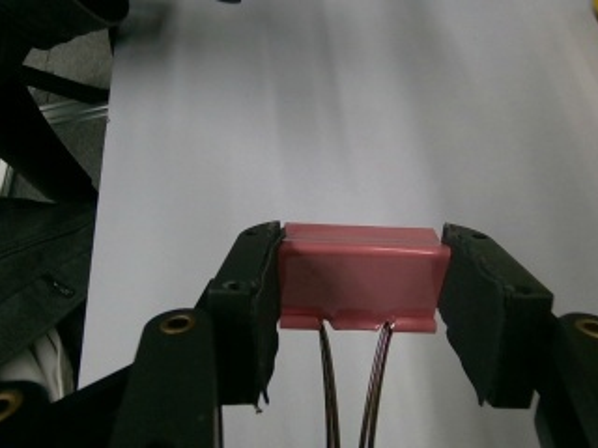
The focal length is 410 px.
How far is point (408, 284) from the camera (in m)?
0.086
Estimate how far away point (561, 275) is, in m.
0.188
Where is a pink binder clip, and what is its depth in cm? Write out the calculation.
Position in the image: (361, 275)
Endpoints: (361, 330), (365, 227)
Size in pixels = sqrt((365 - 361)^2 + (330 - 227)^2) = 103 px
Real size: about 2.3 cm
Distance from the camera = focal length * real size / size in pixels = 410 * 2.3 / 103 = 9.2 cm
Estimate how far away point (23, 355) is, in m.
0.255
